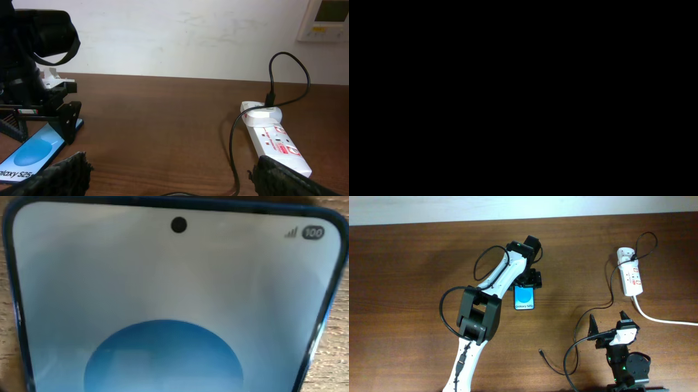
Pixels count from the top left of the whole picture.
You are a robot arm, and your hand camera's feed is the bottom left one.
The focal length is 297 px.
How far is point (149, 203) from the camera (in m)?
0.06
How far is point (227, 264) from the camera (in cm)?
6.8
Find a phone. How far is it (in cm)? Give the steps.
Position in the image: (171, 303)
Opposite edges: (18, 332), (322, 332)
Size in the image = 322 - 18 = 304 px
True size ~ 7.8 cm
Depth = focal length * true size / size in the image = 297 * 7.8 / 304 = 7.6 cm
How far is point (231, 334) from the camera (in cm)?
7.6
